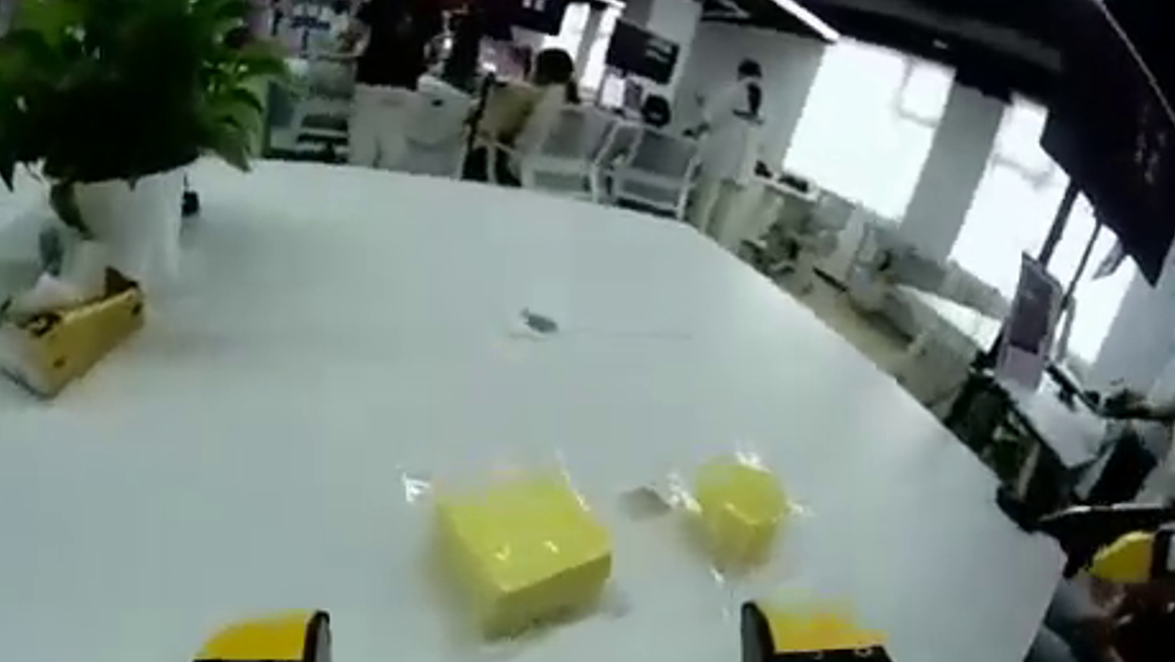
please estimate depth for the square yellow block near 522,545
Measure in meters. Close to 0.293 m.
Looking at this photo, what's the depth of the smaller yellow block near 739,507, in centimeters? It's about 38.0 cm away.
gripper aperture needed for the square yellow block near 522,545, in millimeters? Around 102 mm, I'd say.
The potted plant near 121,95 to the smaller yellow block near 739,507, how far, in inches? Estimated: 23.5 in.
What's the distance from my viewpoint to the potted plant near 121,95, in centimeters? Roughly 30.2 cm.
